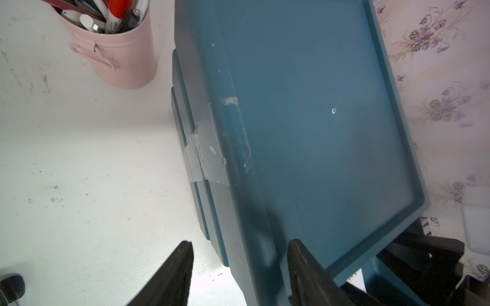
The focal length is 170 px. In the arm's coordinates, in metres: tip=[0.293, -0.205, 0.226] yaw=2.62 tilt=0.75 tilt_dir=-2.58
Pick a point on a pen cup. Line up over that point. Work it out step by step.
Pen cup: at (120, 55)
Spot straight below the gripper: (241, 247)
Error right in the image ≈ -0.100 m
Error up in the image ≈ 0.174 m
Image right, in the arm's axes = (cos(yaw), sin(yaw)) = (cos(2.62), sin(2.62)) = (-0.867, 0.498)
Image up, in the arm's axes = (-sin(yaw), cos(yaw)) = (-0.498, -0.867)
Move = error right · image right + error up · image up = -0.100 · (-0.867, 0.498) + 0.174 · (-0.498, -0.867) = (0.000, -0.201) m
Target = tip + move = (0.293, -0.205) + (0.000, -0.201) = (0.293, -0.406) m
Length of the move = √(0.000² + (-0.201)²) = 0.201 m
Lined up before moving (within 0.02 m)? 0.201 ≥ 0.02, so no
